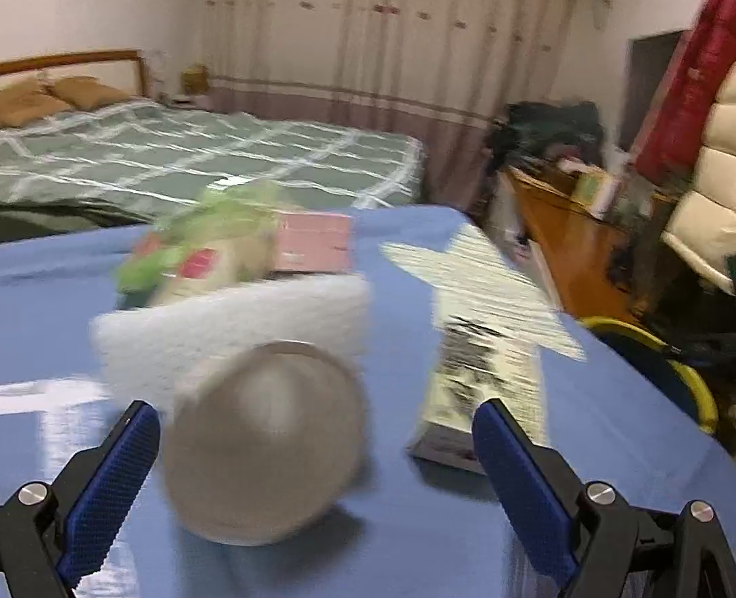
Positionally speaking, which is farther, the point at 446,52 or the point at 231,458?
the point at 446,52

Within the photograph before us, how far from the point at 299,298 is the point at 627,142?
1870mm

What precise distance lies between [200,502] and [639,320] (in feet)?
3.163

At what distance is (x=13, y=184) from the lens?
93.9 centimetres

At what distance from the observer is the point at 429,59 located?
2632 millimetres

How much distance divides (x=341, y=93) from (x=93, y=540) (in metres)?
3.219

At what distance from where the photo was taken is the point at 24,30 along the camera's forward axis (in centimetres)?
133.4

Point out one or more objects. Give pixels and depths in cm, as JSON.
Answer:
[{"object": "paper cup", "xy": [264, 446], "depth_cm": 15.3}]

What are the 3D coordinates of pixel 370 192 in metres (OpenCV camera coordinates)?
(0.011, -0.306, 1.176)

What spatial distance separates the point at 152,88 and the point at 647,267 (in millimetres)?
3298

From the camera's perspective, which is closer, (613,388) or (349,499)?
(349,499)

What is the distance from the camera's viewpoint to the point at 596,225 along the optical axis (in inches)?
58.41

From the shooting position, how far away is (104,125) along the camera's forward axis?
1.661 m

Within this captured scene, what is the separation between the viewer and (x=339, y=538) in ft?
0.570

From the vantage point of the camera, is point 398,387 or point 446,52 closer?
point 398,387

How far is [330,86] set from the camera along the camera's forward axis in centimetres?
284.7

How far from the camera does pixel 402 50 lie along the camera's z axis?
2.632 m

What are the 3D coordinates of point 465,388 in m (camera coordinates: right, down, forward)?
(0.057, 0.052, 0.235)
